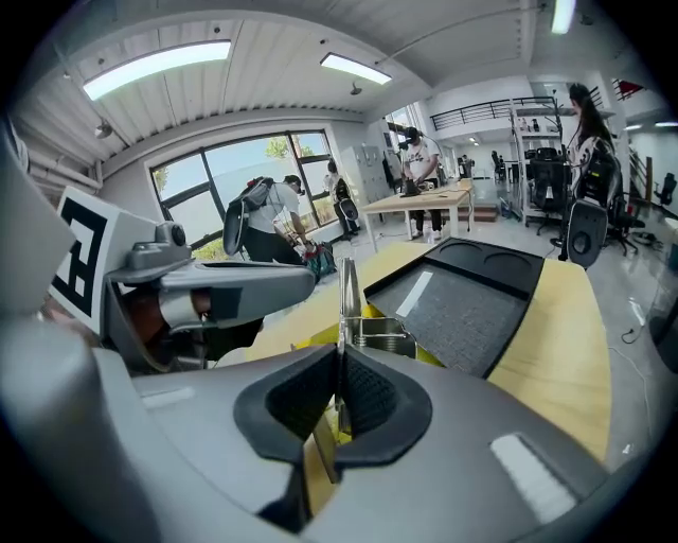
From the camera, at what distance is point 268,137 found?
21.655 ft

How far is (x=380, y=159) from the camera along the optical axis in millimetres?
8594

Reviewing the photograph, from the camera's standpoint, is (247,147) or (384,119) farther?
(384,119)

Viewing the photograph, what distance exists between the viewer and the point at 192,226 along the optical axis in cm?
565.0

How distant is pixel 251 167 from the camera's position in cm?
655.1

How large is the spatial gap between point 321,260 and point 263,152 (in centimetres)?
648.1

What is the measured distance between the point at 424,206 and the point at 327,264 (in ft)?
11.90

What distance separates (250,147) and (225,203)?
3054mm

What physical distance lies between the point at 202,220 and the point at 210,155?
3.05m

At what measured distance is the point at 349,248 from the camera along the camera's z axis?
7520 millimetres

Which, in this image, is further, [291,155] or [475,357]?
[291,155]

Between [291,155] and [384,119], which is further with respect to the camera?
[384,119]

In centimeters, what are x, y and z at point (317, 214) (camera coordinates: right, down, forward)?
(-113.6, -300.2, 896.1)

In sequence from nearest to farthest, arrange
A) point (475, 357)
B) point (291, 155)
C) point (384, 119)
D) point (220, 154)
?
point (475, 357) → point (220, 154) → point (291, 155) → point (384, 119)

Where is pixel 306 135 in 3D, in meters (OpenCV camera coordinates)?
(-1.732, -7.524, 7.612)

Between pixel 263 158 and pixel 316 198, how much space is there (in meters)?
3.54

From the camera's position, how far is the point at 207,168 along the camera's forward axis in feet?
17.63

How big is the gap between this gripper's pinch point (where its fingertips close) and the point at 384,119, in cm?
1532.4

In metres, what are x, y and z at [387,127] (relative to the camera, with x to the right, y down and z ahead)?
(3.916, -10.874, 9.964)

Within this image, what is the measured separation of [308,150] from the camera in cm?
789.9

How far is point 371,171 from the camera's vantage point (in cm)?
822.7

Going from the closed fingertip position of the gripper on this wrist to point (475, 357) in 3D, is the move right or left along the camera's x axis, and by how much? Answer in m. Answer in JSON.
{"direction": "right", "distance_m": 0.376}

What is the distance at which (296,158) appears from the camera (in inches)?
299.02

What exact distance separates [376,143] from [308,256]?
1008.3 centimetres

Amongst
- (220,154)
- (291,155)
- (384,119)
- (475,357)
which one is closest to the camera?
(475,357)

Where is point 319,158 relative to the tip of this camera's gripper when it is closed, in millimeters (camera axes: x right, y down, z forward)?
(-1019, -6364, 8213)
